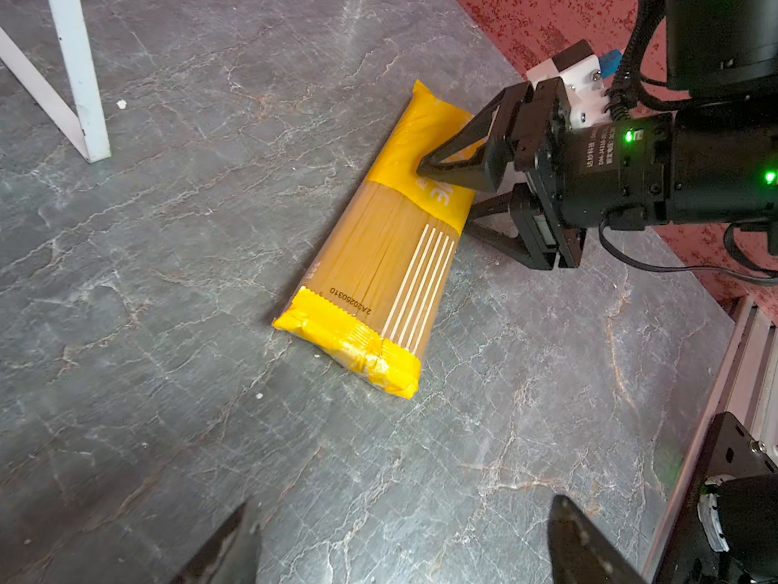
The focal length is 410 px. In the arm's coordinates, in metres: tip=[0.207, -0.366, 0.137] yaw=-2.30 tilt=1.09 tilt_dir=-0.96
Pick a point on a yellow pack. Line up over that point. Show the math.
Yellow pack: at (362, 307)
Where the gripper would land: (291, 550)
Offset right in the picture ≈ 0.020 m
Offset up in the picture ≈ 0.114 m
Picture right, in the arm's axes = (cos(yaw), sin(yaw)) = (cos(-2.30), sin(-2.30)) = (-0.666, -0.746)
Picture up, in the arm's axes = (-sin(yaw), cos(yaw)) = (0.746, -0.666)
Move = offset right · picture right + offset up · picture up = 0.020 · (-0.666, -0.746) + 0.114 · (0.746, -0.666) = (0.072, -0.091) m
Goal = tip + move = (0.207, -0.366) + (0.072, -0.091) = (0.279, -0.457) m
Length of the move = √(0.072² + (-0.091)²) = 0.116 m
Lined up already (within 0.02 m)? 0.116 ≥ 0.02, so no
